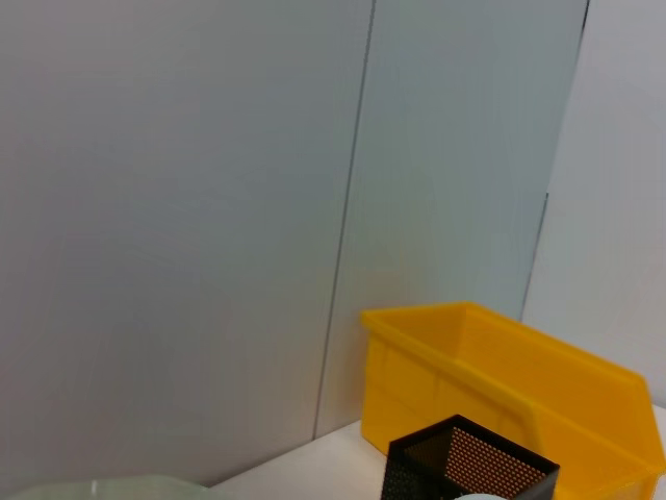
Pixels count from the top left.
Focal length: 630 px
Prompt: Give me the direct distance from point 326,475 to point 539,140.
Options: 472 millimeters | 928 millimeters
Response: 472 millimeters

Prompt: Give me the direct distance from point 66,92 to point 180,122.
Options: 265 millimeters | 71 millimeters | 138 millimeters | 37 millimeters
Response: 71 millimeters

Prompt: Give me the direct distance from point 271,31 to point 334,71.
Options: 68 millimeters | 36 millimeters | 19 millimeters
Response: 68 millimeters

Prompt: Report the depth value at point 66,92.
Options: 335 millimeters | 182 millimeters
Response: 335 millimeters

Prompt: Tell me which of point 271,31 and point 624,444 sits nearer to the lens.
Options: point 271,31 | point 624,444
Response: point 271,31

